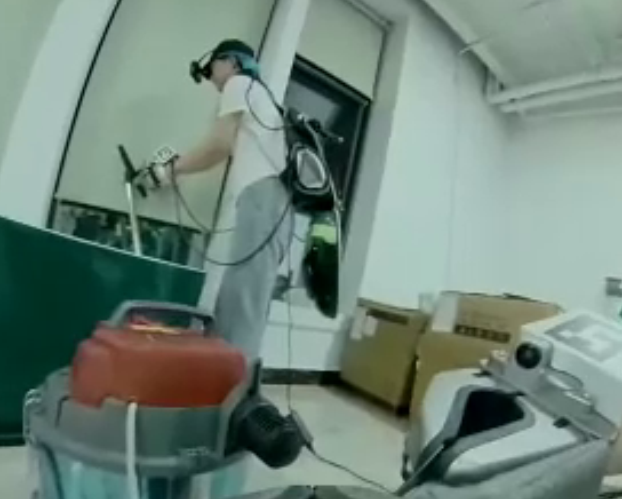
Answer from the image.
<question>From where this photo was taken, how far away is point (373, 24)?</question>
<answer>2.39 m</answer>
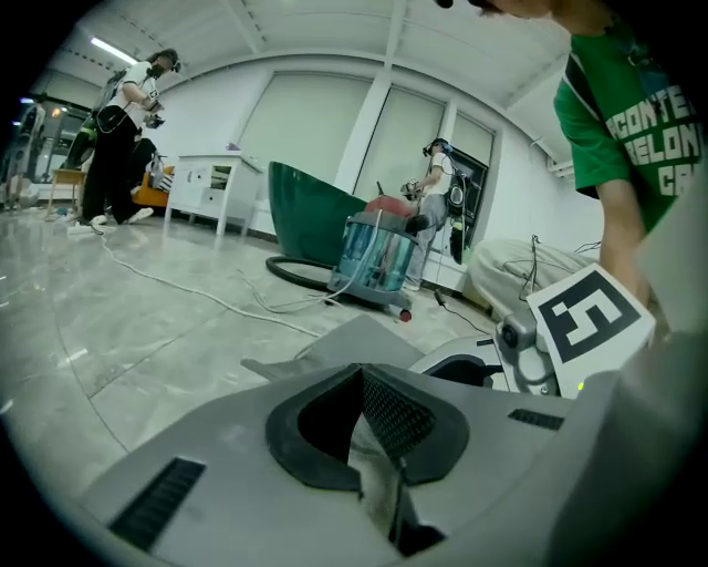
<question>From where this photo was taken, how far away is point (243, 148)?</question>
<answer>1.61 m</answer>
